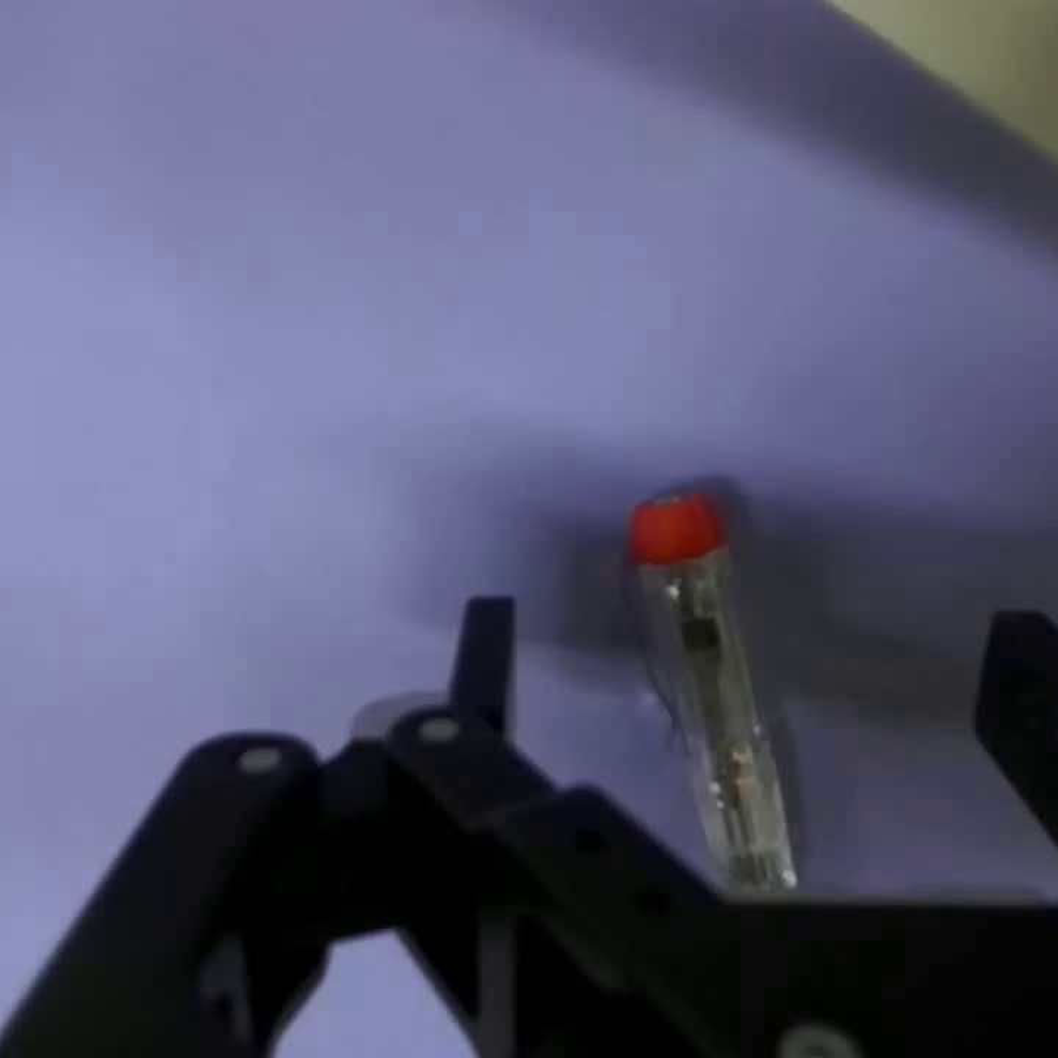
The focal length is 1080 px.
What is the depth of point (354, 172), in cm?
17.3
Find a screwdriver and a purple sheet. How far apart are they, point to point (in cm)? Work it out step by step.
Screwdriver: at (719, 691), depth ≈ 17.9 cm
Purple sheet: at (127, 368), depth ≈ 18.0 cm
Gap across the image ≈ 11.2 cm
Depth gap = 18.0 − 17.9 = 0.1 cm
Total distance = √(gap across the image² + depth gap²) = √(11.2² + 0.1²) = 11.2 cm
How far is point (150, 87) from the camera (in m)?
0.171
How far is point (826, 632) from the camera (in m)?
0.189
